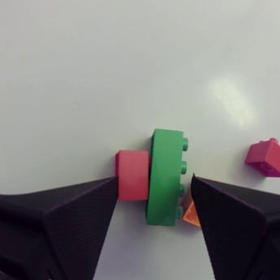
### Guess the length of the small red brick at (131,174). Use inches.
Looks like 1.4 inches.

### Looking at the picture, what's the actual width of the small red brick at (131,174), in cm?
That'd be about 2.2 centimetres.

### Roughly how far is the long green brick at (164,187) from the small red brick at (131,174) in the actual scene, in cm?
Roughly 2.5 centimetres in a straight line.

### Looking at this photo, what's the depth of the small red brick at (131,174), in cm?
I'd estimate 12.2 centimetres.

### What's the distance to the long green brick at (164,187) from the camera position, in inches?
4.9 inches.

